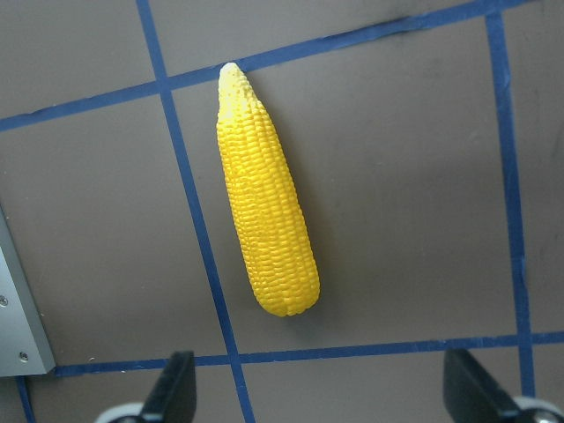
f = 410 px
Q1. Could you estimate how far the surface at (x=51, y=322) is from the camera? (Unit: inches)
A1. 15.4 inches.

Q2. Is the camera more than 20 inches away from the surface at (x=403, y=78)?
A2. Nope.

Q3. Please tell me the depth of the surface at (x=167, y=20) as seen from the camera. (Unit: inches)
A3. 11.9 inches.

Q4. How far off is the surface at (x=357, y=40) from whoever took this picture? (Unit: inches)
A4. 11.0 inches.

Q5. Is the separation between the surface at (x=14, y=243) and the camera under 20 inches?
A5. Yep.

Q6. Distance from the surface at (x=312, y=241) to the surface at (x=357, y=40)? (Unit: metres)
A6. 0.150 metres.

